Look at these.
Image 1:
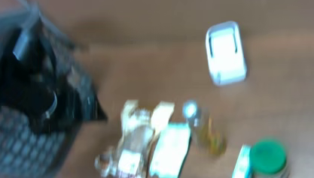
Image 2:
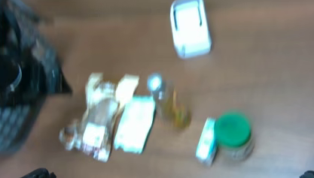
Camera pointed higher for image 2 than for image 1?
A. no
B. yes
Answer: A. no
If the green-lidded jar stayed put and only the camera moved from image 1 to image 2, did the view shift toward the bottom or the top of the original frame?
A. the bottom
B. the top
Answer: A. the bottom
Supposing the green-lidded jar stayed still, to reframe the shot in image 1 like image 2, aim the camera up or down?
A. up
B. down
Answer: B. down
